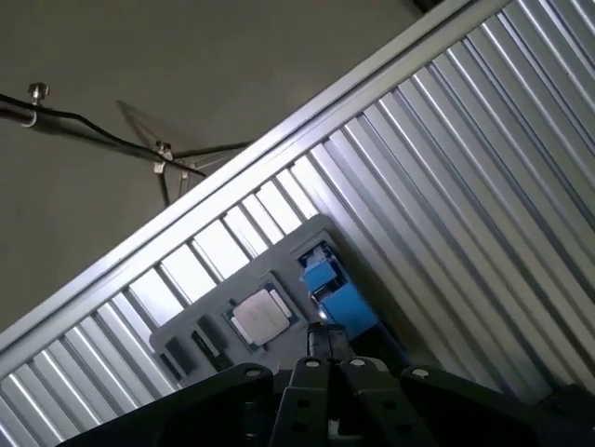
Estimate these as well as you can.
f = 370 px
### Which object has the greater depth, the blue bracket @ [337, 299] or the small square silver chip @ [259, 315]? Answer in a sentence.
It's the small square silver chip.

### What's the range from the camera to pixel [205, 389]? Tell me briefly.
Roughly 92 millimetres from the viewpoint.

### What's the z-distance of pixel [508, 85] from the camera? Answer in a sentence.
The depth is 341 millimetres.

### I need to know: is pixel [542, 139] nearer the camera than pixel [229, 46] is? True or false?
true

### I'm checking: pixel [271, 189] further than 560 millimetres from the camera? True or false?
false

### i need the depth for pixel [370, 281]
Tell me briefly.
Roughly 347 millimetres.

